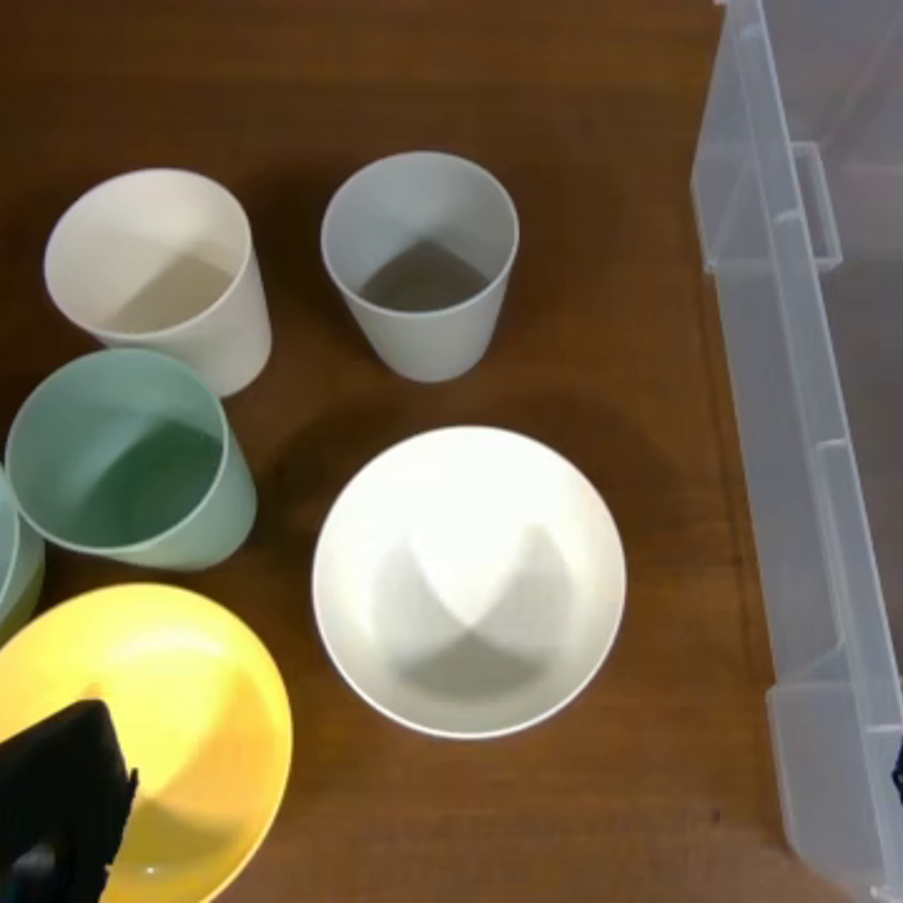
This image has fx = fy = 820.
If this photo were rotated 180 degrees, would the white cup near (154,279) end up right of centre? Yes.
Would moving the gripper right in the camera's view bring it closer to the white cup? No.
